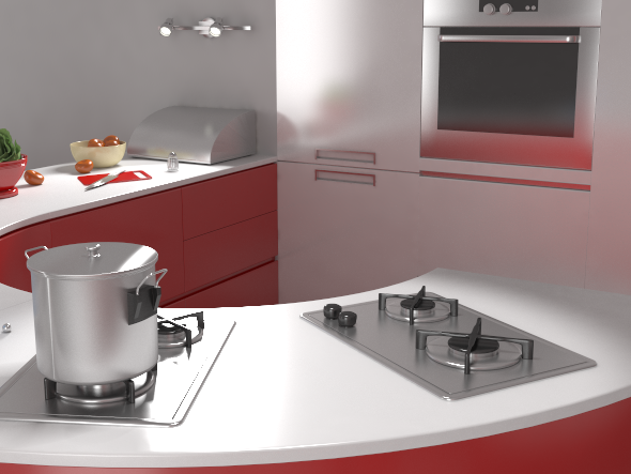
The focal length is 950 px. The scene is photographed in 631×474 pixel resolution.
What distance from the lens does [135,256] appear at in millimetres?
1376

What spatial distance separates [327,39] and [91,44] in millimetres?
1170

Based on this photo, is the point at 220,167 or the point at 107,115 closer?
the point at 220,167

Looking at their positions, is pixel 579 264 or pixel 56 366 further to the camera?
pixel 579 264

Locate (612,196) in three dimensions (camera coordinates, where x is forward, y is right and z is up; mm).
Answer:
(3064, 946, 130)

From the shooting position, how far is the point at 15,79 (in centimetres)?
432

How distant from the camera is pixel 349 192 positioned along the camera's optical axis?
140 inches

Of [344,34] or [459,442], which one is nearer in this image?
[459,442]

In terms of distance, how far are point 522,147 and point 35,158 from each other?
90.9 inches

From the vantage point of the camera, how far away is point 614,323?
1.72 metres

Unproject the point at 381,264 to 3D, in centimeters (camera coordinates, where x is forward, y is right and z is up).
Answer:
(354, 24, -10)

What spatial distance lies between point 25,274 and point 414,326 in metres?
1.34

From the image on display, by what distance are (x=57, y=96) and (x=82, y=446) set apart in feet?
10.6

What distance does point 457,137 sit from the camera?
3.29m

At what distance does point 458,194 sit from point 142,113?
4.72 ft

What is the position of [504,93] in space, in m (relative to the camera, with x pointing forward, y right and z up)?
(3.17, 0.63, 0.48)

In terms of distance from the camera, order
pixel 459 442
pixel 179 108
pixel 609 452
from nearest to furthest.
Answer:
1. pixel 459 442
2. pixel 609 452
3. pixel 179 108

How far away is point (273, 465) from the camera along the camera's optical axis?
123cm

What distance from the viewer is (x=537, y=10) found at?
3.06 metres

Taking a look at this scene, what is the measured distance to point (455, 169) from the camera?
10.9ft

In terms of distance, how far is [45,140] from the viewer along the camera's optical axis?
4.30 metres

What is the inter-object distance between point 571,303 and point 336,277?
1861 mm

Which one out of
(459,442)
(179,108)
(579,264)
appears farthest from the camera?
(179,108)
